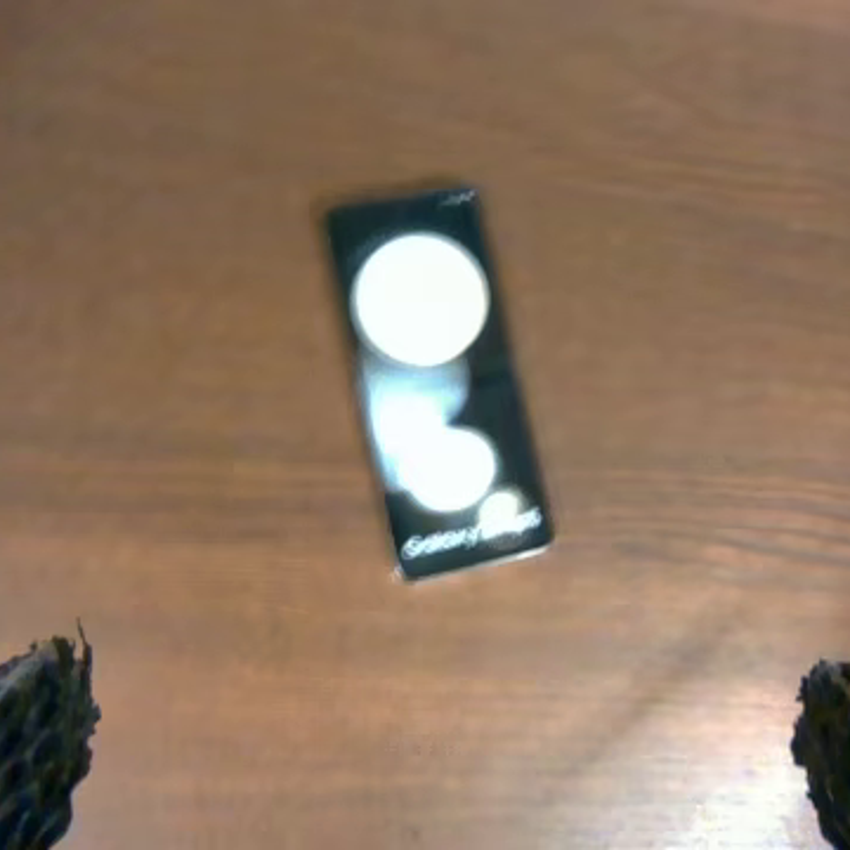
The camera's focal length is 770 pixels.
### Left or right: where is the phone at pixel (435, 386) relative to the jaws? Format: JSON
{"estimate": "left"}

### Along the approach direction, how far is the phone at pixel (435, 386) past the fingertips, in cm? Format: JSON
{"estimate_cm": 23.8}

